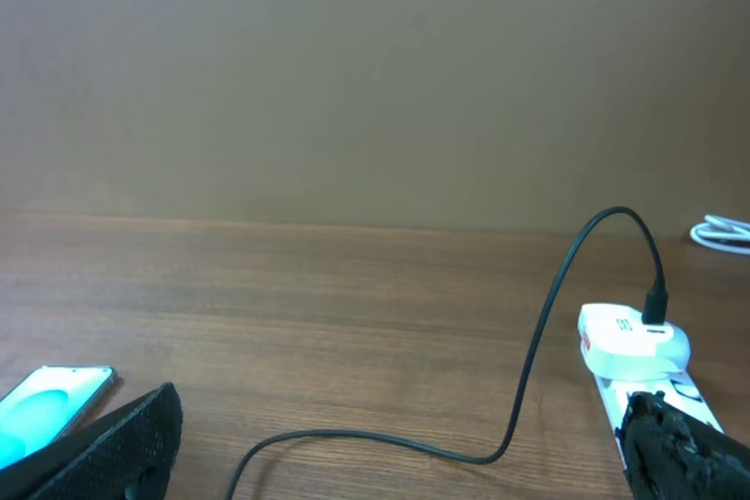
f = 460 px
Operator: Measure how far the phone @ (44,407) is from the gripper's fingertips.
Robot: 14.3 in
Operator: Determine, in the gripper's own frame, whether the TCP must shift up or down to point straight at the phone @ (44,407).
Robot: down
